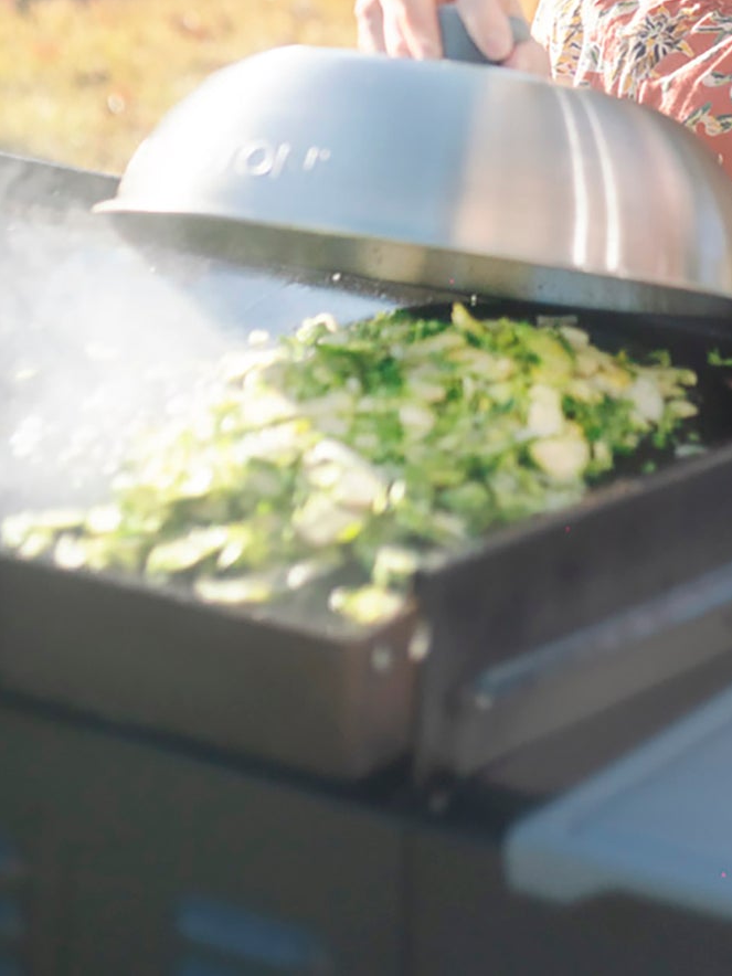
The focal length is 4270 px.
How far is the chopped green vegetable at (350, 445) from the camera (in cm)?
238.3
